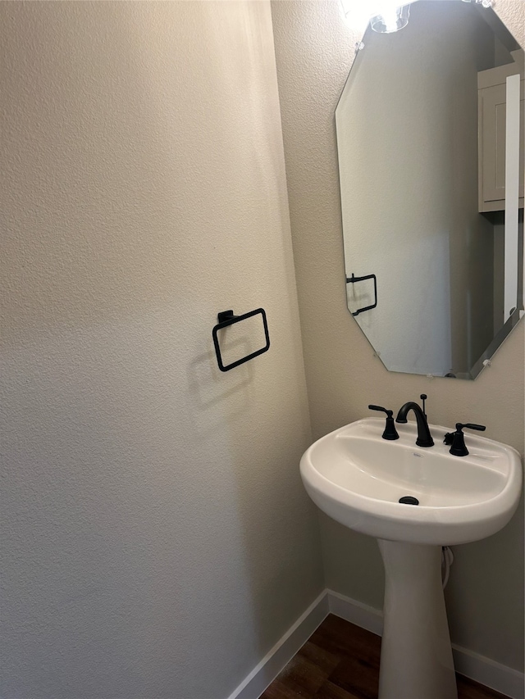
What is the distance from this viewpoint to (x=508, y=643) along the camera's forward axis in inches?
53.3

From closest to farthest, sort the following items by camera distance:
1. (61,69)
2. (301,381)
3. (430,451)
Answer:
(61,69), (430,451), (301,381)

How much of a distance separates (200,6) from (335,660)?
205 centimetres

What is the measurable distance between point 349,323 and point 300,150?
0.56m

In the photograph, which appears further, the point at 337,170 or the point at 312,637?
the point at 312,637

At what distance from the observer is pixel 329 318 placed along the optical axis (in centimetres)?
148

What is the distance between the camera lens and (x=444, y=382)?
129cm

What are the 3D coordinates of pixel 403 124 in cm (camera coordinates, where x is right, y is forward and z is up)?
(39, 125, 62)

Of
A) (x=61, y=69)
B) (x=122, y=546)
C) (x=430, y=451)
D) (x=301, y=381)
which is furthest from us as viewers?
(x=301, y=381)

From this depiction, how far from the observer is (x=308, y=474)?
1.18 meters

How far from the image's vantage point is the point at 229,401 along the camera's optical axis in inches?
51.2

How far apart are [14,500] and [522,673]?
1.51 meters

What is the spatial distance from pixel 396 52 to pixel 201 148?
584mm

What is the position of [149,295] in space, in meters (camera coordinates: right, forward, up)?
(-0.27, 1.07, 0.13)

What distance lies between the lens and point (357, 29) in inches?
47.6

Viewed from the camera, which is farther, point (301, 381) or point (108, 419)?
point (301, 381)

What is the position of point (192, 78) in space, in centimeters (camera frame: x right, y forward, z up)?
(-18, 113, 68)

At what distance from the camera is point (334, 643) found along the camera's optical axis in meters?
1.64

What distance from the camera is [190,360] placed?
3.87ft

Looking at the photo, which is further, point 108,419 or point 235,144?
point 235,144

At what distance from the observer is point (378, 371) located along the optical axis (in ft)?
4.64

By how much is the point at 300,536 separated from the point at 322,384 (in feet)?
1.84

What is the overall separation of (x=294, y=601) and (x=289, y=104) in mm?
1677
